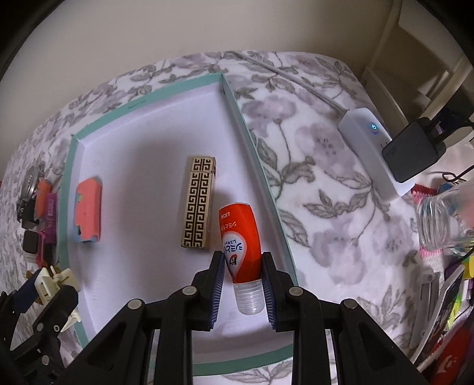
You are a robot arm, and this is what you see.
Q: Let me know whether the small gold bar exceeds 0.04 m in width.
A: no
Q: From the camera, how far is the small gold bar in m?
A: 0.138 m
